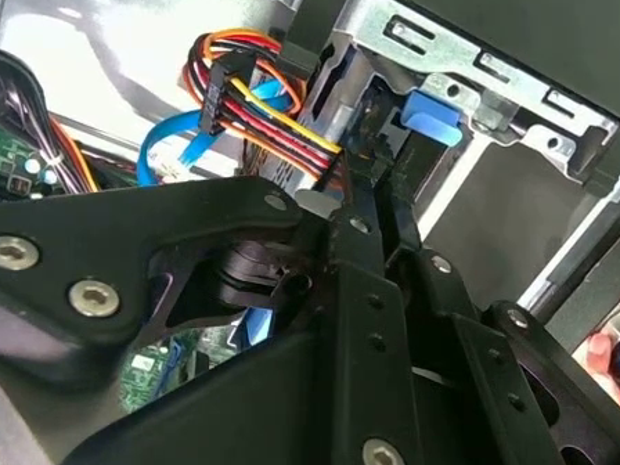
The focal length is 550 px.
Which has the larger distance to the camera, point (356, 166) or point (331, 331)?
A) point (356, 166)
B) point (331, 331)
A
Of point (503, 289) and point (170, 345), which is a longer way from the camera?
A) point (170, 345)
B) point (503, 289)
A
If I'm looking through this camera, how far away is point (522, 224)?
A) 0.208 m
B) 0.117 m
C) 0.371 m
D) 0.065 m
A
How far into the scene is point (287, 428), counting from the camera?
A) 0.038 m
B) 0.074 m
B
